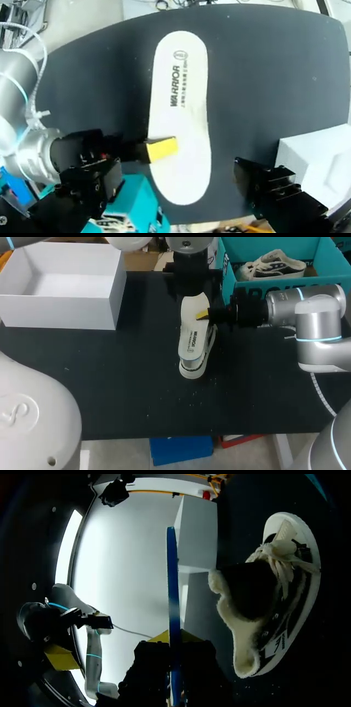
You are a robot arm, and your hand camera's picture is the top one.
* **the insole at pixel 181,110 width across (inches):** 2.8
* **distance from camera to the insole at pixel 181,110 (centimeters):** 19.0
